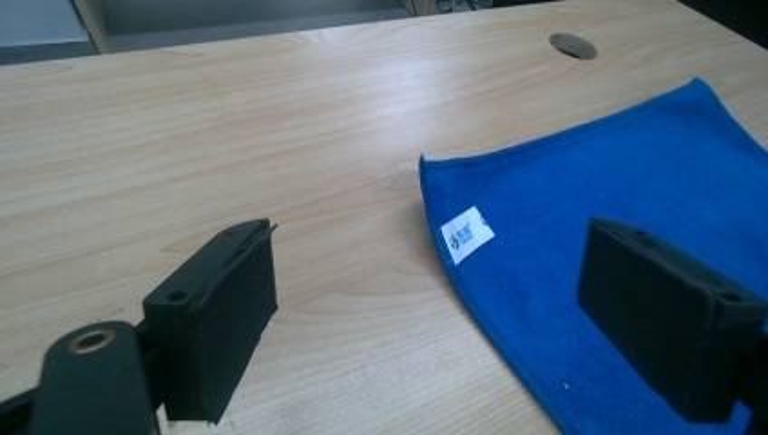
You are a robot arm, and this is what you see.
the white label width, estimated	2.1 centimetres
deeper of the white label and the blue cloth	the blue cloth
